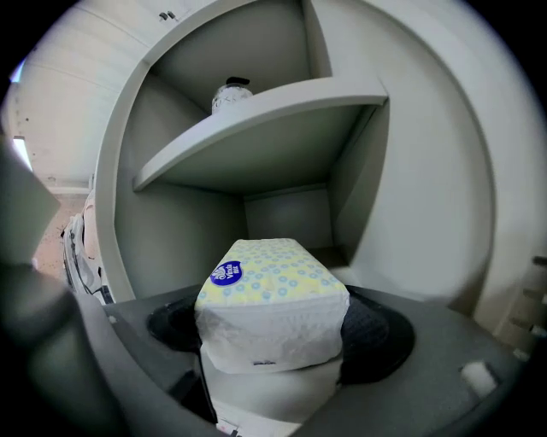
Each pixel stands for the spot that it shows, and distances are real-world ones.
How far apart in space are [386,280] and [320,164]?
20.7 centimetres

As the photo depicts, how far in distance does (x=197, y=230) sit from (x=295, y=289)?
0.812 ft

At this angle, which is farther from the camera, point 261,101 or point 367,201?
point 367,201

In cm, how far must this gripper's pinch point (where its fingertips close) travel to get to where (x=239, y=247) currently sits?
3.7

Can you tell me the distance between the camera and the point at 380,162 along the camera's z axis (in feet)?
0.296

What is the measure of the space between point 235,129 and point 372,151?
125mm

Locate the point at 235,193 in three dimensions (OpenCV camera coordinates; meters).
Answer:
(-0.113, -0.082, 0.371)

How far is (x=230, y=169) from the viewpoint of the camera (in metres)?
0.180

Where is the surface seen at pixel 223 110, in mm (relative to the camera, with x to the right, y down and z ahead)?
(-37, -81, 74)

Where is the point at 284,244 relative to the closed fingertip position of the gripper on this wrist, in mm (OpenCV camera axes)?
(16, -32, 6)

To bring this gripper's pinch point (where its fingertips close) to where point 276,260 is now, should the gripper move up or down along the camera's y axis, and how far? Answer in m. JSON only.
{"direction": "up", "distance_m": 0.025}

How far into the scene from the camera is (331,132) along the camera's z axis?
0.381 ft

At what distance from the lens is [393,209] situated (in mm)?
86

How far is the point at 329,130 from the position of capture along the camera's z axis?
111 millimetres

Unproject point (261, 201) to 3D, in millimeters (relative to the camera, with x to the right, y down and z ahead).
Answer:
(-40, -68, 438)

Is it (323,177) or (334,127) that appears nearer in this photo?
(334,127)

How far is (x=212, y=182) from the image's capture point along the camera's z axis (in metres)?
0.224

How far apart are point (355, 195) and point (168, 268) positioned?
1.014 feet

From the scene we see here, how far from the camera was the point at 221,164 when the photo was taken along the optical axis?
0.156 meters

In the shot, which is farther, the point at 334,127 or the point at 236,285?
the point at 334,127

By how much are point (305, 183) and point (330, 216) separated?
0.127m

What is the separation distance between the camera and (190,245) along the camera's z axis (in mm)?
220

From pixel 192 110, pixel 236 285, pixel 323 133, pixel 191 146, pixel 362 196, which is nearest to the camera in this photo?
pixel 236 285

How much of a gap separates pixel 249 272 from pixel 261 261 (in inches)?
0.59

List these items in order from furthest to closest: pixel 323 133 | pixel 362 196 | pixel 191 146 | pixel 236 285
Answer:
1. pixel 362 196
2. pixel 323 133
3. pixel 191 146
4. pixel 236 285

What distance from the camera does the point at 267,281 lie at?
0.068 meters

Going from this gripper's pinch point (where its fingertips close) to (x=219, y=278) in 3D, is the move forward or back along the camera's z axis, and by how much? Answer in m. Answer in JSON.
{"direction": "back", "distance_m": 0.037}
